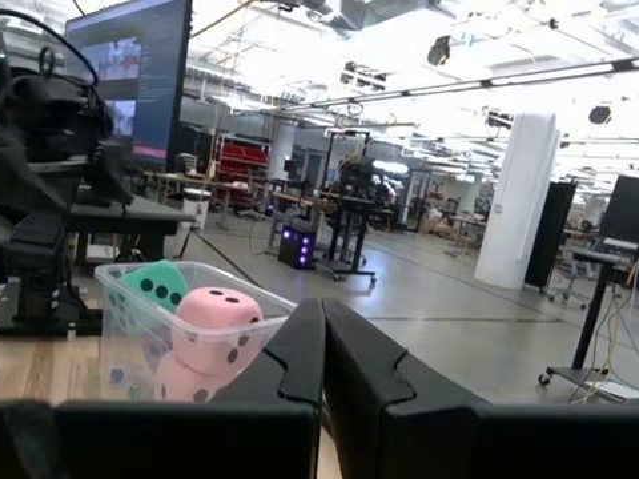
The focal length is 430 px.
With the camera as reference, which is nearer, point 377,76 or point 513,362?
point 513,362

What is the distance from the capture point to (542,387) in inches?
123.79

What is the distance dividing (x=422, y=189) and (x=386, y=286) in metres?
2.206

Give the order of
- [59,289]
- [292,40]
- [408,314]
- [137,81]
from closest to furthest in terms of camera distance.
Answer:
[59,289], [137,81], [408,314], [292,40]

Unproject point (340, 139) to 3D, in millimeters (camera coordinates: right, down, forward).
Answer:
(284, -1461, 6343)

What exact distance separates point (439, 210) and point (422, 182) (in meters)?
0.507

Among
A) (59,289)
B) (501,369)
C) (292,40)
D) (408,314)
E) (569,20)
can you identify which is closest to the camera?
(59,289)

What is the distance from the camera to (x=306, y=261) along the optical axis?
505.7 centimetres

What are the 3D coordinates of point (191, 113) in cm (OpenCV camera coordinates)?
(-176.3, -172.1, 576.8)

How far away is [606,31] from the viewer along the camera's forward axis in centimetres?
478.3

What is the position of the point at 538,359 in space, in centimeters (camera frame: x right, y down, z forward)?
(178.8, 99.2, 370.3)

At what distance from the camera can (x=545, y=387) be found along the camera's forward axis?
10.339 ft

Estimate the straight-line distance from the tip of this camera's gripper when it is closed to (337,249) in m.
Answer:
5.441

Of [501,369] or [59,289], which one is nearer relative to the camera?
[59,289]

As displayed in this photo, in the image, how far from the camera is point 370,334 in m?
0.083

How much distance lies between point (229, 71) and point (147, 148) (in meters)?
5.207

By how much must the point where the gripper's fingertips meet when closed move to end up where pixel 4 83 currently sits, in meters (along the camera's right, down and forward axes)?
(-0.328, -0.182, 0.309)

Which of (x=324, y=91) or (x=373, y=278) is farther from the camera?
(x=324, y=91)

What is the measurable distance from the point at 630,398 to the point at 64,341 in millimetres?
3337

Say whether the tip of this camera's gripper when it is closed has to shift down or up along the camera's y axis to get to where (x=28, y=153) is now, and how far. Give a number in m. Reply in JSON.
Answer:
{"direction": "up", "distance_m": 0.108}

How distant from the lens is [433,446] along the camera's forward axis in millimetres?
45

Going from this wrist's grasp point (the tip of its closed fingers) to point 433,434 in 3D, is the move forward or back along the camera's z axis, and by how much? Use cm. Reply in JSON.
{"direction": "back", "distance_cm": 6.4}

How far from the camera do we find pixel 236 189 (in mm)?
6086

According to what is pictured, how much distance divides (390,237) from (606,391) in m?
4.257

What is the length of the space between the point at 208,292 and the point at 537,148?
20.077 ft

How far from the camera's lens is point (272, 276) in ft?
14.811

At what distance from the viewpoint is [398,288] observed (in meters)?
5.165
